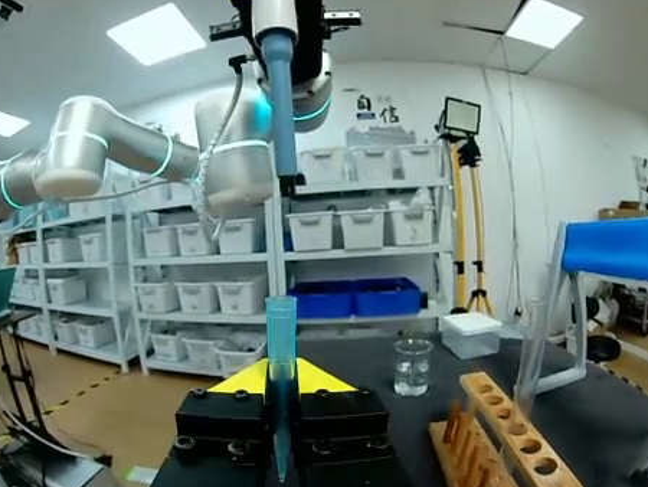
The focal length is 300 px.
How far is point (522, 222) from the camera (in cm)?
208.0
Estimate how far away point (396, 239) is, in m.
1.791
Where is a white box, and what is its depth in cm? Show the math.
Location: (362, 225)
Edges: (343, 231), (383, 228)
Size in pixels = sqrt((383 - 343)^2 + (231 - 228)^2) = 40 px
True size: about 24.7 cm
Distance from the camera = focal length * true size / size in pixels = 300 * 24.7 / 40 = 185.2 cm
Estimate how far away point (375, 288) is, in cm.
223.0
